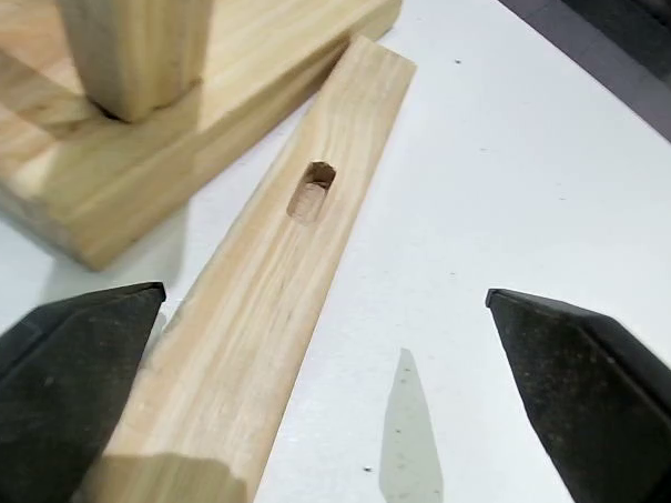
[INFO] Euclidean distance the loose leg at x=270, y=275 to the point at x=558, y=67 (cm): 33.0
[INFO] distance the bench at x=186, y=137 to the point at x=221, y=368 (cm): 7.4
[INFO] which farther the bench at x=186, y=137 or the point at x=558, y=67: point at x=558, y=67
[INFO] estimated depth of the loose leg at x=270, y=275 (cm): 9.9
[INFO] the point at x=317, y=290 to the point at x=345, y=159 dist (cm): 5.4
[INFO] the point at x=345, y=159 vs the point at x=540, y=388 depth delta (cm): 5.4
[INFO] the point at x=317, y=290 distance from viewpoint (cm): 10.1
